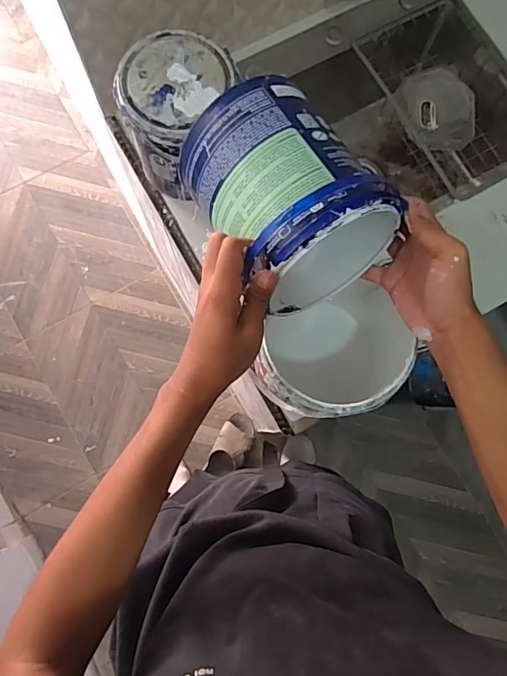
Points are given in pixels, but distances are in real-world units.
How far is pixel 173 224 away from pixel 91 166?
117.2 cm

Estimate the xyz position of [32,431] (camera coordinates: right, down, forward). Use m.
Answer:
(-0.723, 0.307, 1.494)

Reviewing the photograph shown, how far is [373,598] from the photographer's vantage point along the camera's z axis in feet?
1.17

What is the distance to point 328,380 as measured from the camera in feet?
2.57

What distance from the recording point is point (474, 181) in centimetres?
79.1

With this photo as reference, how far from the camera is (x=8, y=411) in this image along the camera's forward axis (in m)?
1.51

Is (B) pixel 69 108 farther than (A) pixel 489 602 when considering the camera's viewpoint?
Yes

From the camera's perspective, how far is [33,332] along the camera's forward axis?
157.5cm

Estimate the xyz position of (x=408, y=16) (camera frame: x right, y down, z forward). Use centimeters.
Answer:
(28.0, -57.8, 85.2)

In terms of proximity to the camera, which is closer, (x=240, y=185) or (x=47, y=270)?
(x=240, y=185)

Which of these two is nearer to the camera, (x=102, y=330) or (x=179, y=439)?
(x=179, y=439)

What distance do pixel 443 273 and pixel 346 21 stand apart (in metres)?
0.68

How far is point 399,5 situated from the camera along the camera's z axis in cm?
86.0

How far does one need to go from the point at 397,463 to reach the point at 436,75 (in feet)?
3.65

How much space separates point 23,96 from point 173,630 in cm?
202.1

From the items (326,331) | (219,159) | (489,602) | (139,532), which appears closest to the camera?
(139,532)

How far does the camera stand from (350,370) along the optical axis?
745 millimetres

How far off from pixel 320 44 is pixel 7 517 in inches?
58.68

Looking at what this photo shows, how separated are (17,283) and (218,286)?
1.49 meters

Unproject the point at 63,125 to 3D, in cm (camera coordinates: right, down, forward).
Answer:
(-71.2, -79.2, 176.0)

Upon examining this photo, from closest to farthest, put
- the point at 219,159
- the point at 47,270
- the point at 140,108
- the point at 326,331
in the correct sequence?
the point at 219,159, the point at 140,108, the point at 326,331, the point at 47,270

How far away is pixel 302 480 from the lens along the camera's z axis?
23.73 inches

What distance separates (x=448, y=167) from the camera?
35.84 inches
